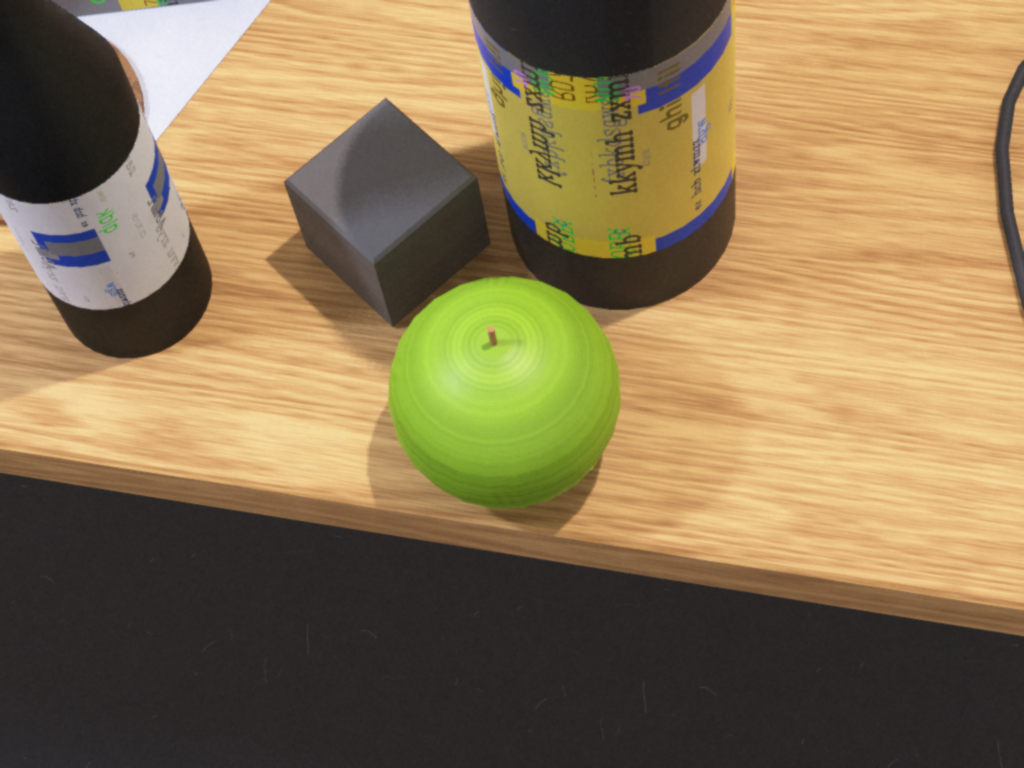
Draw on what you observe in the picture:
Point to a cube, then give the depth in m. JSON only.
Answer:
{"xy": [389, 211], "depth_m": 0.794}

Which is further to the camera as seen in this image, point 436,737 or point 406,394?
point 436,737

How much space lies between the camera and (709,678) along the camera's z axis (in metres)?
1.504

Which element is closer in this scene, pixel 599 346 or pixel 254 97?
pixel 599 346

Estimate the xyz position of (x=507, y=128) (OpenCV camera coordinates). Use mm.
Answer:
(-2, -87, 745)

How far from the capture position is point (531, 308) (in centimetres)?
74.7

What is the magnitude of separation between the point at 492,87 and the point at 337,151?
9.7 centimetres

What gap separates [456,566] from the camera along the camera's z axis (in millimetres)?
1559

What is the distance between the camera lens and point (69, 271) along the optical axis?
775mm

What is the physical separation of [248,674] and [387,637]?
0.101 meters

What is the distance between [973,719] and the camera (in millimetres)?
1475

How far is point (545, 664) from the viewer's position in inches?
59.84

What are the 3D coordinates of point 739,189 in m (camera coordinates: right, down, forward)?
(0.088, -0.075, 0.844)

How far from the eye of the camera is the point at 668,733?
1.490 m

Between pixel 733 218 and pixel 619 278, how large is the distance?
0.058m

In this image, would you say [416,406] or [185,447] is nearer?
[416,406]

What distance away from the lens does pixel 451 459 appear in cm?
74.3

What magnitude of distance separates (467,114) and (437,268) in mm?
80
